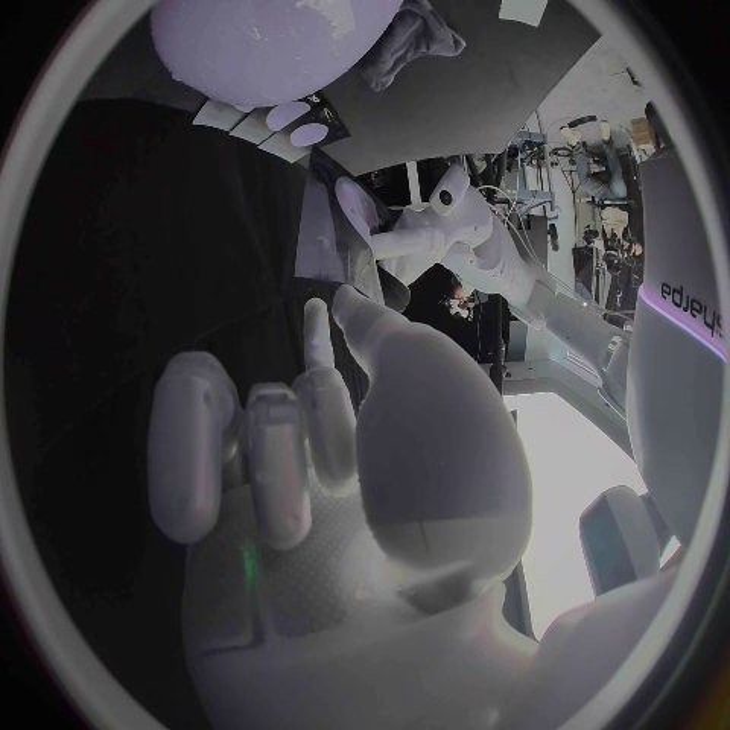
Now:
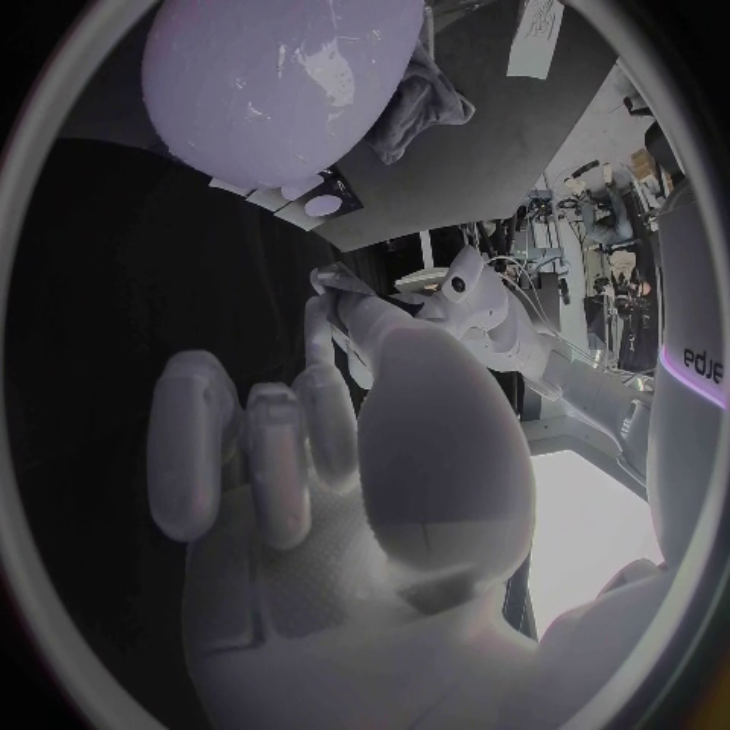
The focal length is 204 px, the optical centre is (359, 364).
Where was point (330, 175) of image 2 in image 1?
[317, 103]
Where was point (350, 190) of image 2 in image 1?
[337, 118]
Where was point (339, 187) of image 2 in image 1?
[326, 115]
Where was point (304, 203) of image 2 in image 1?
[290, 132]
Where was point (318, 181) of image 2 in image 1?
[304, 109]
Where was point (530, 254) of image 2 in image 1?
[520, 195]
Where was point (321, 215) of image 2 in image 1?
[306, 145]
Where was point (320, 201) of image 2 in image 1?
[305, 130]
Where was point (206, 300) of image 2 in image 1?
[189, 245]
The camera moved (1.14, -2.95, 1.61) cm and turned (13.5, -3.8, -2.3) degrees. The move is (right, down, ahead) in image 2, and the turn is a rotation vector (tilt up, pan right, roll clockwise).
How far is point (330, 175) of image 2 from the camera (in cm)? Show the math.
In image 1: (317, 103)
Lens distortion: too large to triangulate
Depth ≈ 32.3 cm
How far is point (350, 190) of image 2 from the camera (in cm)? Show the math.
In image 1: (337, 118)
Lens distortion: too large to triangulate
Depth ≈ 38.5 cm
